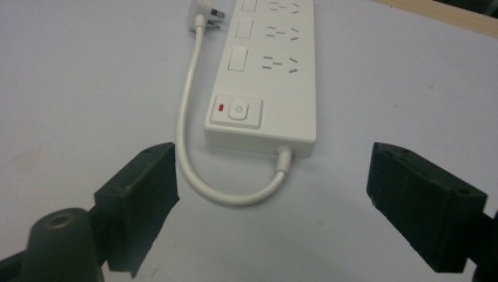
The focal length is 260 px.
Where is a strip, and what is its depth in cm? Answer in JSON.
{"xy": [267, 75], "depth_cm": 21.8}
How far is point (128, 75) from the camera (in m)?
0.245
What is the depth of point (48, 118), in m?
0.216
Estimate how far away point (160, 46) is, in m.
0.268
